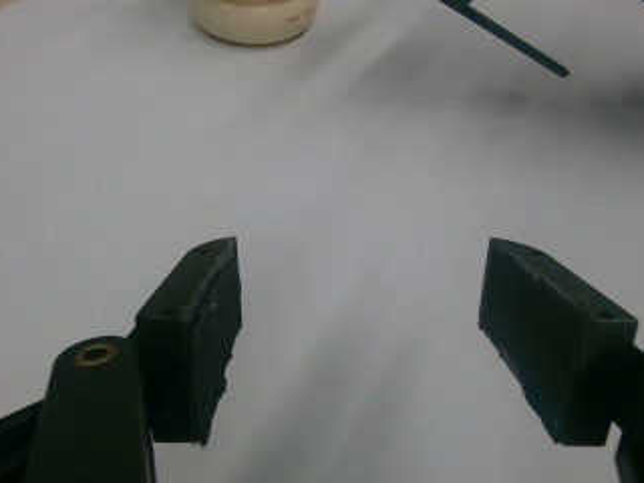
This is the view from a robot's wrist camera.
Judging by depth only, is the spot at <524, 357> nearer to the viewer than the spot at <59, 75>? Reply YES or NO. YES
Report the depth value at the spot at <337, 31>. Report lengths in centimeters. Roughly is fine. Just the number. 36
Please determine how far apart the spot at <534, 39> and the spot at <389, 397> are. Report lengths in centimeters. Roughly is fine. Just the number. 34
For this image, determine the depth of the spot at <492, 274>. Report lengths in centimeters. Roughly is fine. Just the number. 10
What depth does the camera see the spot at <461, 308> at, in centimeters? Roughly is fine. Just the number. 21
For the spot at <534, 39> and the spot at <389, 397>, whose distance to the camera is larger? spot at <534, 39>
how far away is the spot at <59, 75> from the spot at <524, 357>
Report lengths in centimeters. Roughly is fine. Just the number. 34
